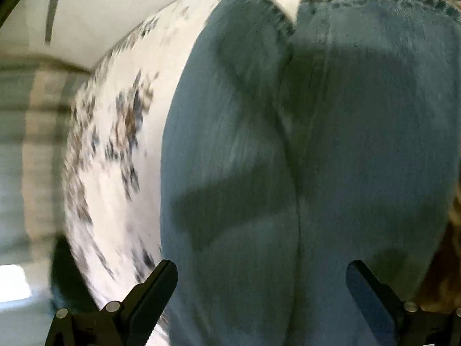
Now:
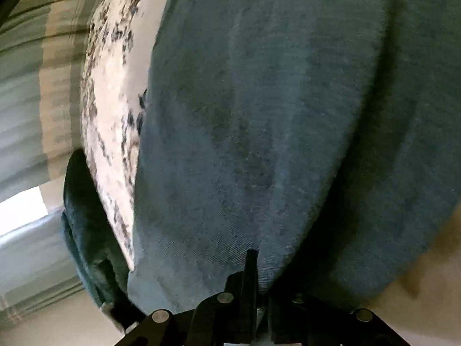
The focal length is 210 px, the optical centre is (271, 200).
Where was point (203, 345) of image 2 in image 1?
on the gripper
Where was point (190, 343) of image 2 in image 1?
on the gripper
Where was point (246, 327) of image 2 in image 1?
on the gripper
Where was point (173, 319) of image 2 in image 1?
on the gripper
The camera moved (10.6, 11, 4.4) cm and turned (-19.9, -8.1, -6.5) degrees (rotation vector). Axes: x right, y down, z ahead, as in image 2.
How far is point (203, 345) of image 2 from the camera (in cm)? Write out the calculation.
In image 1: it moves with the camera, so can't triangulate
Depth by eye ~ 4.6 cm
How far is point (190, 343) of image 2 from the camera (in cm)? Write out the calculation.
In image 1: it moves with the camera, so can't triangulate
Depth by eye ~ 4.6 cm
